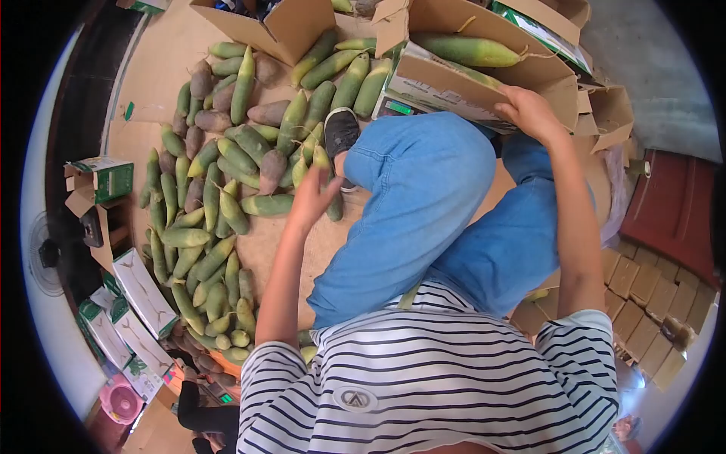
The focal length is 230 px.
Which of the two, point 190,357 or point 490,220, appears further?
point 190,357

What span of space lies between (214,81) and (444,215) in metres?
0.86

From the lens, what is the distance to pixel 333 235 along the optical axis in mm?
682

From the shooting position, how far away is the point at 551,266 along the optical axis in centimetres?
30.2

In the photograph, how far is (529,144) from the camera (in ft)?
1.42

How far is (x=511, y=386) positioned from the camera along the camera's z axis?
0.512 feet

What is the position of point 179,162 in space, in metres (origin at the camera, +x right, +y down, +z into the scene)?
(-0.689, -0.208, 0.575)

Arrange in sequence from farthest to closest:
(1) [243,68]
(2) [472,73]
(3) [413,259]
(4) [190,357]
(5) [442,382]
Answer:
(4) [190,357], (1) [243,68], (2) [472,73], (3) [413,259], (5) [442,382]

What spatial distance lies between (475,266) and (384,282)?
8.03 inches

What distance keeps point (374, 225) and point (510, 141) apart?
0.47 metres

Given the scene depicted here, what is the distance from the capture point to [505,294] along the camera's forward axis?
0.36 m

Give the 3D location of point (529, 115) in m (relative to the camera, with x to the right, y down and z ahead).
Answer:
(0.214, -0.149, 0.249)

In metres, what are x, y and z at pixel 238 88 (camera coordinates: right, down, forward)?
(-0.399, -0.385, 0.502)

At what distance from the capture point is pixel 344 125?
0.56 metres

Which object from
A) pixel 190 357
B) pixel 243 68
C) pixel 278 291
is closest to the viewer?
pixel 278 291

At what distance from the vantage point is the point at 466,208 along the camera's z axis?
232 millimetres

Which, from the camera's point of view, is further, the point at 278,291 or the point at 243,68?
the point at 243,68

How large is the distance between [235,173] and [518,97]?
70.3 cm

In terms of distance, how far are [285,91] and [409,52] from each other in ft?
1.57

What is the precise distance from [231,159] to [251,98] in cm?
21.5

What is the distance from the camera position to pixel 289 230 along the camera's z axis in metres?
0.34

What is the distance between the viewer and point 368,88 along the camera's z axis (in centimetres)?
56.3
